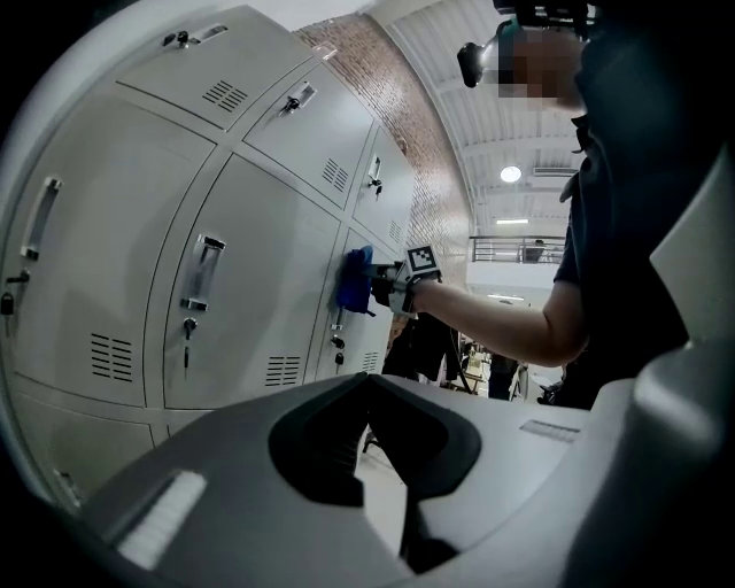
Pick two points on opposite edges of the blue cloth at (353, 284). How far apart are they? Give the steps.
True size ≈ 14.7 cm
Endpoints: (353, 249), (354, 311)
Apparent size = √((354 − 353)² + (311 − 249)²) = 62 px
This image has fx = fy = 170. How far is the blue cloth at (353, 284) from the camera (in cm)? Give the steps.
Distance = focal length × true size / apparent size = 170 × 14.7 / 62 = 40.3 cm
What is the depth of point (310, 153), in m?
0.306
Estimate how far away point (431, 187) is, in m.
2.228
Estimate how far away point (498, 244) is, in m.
4.398
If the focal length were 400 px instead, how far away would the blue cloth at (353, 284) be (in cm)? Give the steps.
Distance = focal length × true size / apparent size = 400 × 14.7 / 62 = 94.8 cm
